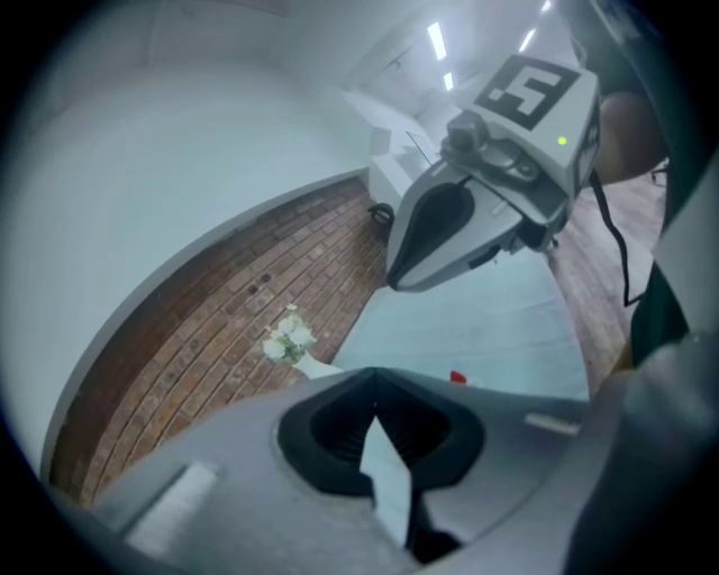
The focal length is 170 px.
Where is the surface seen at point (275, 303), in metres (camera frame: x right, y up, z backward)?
(-0.369, -0.077, -0.639)

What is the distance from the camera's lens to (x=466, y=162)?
0.09 meters

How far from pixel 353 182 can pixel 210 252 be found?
107.9cm

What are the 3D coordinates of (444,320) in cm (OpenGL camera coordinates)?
(23.5, -10.9, -48.2)

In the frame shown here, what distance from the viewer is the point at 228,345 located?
1.581 feet

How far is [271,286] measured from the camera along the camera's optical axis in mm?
643

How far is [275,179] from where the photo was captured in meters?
0.61

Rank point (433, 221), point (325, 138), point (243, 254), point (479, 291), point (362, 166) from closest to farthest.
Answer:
point (433, 221) → point (479, 291) → point (243, 254) → point (325, 138) → point (362, 166)

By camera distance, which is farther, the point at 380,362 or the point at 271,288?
the point at 271,288

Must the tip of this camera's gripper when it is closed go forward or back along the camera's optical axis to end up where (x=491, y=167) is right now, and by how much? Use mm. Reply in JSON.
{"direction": "back", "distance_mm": 33}

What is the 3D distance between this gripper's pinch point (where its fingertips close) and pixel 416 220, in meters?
0.11

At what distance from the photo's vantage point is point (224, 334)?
482mm

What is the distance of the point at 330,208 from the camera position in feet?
3.20

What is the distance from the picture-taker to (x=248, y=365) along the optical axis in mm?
507

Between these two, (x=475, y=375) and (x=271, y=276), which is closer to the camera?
(x=475, y=375)

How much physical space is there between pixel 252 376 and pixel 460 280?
0.83 meters

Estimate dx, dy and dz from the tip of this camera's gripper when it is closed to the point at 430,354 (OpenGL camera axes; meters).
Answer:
(0.165, -0.135, -0.313)

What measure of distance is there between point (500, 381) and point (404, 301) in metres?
0.48

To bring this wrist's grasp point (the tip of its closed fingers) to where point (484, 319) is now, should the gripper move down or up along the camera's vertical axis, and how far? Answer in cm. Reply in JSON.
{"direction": "down", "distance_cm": 3.7}

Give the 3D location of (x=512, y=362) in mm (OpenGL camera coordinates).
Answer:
(294, -156, -261)

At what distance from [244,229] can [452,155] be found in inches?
30.97

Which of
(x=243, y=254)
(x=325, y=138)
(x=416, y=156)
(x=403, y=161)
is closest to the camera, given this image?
(x=243, y=254)

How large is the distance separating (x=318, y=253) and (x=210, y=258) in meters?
0.48

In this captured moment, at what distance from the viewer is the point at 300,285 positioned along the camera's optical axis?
73.0 cm

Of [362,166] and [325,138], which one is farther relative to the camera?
[362,166]

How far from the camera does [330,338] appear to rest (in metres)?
0.76

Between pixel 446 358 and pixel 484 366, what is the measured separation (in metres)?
0.10
